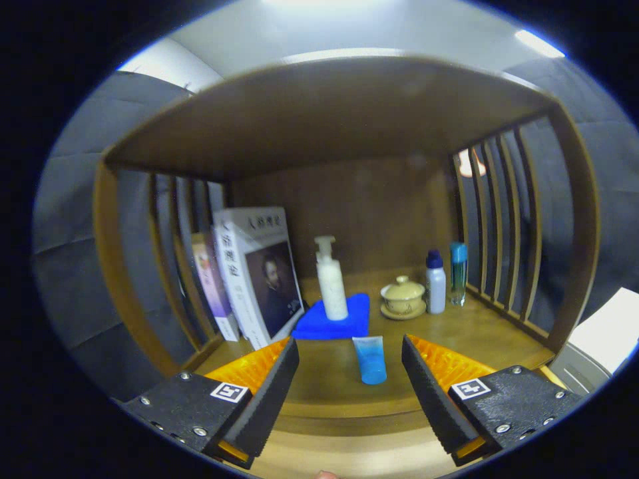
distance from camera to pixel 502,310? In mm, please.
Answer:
The camera is 255 mm from pixel 502,310.
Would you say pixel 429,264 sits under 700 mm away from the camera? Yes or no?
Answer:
Yes.
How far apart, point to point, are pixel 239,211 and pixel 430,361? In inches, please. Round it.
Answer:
About 12 in apart.
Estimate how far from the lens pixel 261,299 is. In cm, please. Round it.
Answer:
The camera is 32 cm from pixel 261,299.
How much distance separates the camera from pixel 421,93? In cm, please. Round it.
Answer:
Its depth is about 15 cm.
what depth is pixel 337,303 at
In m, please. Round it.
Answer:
About 0.37 m.
